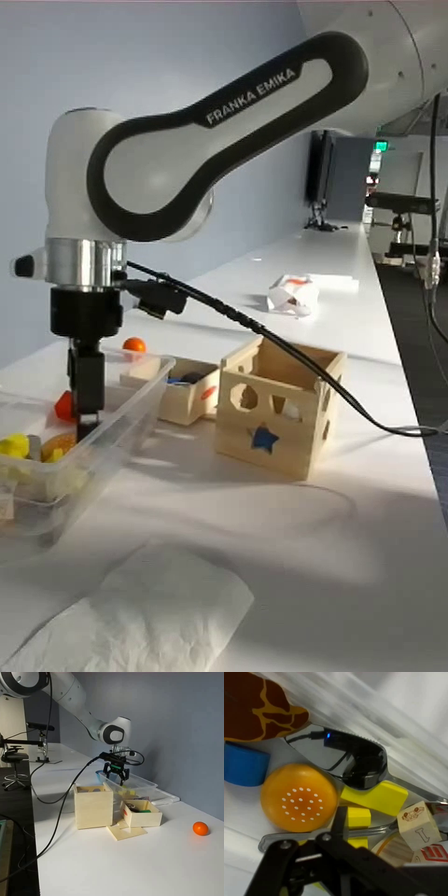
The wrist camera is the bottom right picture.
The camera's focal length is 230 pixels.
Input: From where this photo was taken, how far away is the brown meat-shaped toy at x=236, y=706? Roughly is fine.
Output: The depth is 7 inches.
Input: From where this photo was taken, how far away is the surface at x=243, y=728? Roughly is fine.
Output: The depth is 8 inches.
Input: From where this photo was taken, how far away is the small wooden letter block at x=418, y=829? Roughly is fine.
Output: The depth is 8 inches.
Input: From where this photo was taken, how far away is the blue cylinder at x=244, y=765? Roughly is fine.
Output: The depth is 8 inches.
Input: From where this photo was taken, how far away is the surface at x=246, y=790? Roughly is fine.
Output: The depth is 9 inches.
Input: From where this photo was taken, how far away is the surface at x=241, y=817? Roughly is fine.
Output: The depth is 9 inches.
